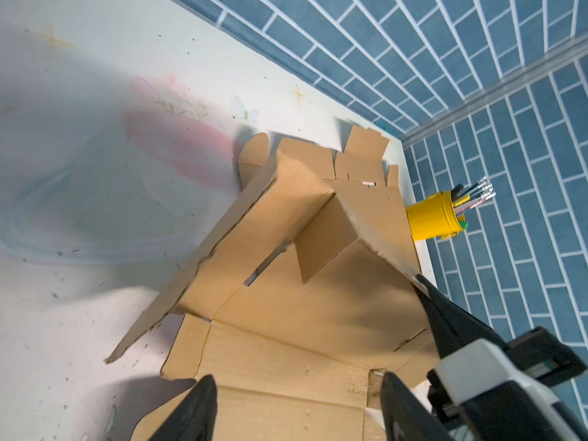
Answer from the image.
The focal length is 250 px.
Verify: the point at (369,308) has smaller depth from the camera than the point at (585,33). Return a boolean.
true
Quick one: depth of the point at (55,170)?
203 millimetres
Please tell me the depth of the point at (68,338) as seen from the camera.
177 millimetres
